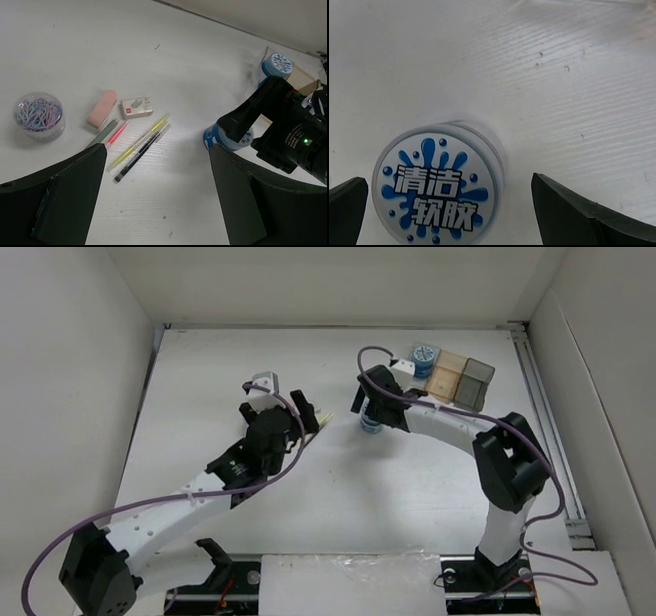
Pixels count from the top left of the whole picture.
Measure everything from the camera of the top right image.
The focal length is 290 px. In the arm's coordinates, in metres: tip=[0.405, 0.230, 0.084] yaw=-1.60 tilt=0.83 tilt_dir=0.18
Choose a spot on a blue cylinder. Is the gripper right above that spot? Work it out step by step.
Blue cylinder: pixel (439, 190)
Spot straight below the gripper: (449, 182)
Gap right in the picture ≈ -0.001 m
Gap up in the picture ≈ -0.001 m
Picture right, in the arm's axes = (cos(yaw), sin(yaw)) = (cos(-1.60), sin(-1.60)) = (-0.029, -1.000)
Picture up, in the arm's axes = (-sin(yaw), cos(yaw)) = (1.000, -0.029)
Move = gap right × picture right + gap up × picture up = -0.001 × (-0.029, -1.000) + (-0.001) × (1.000, -0.029) = (-0.001, 0.001) m
New position = tip + move = (0.405, 0.230) + (-0.001, 0.001) = (0.404, 0.231) m
Length of the move = √((-0.001)² + 0.001²) = 0.001 m
Lined up (within 0.02 m)? 0.001 < 0.02, so yes
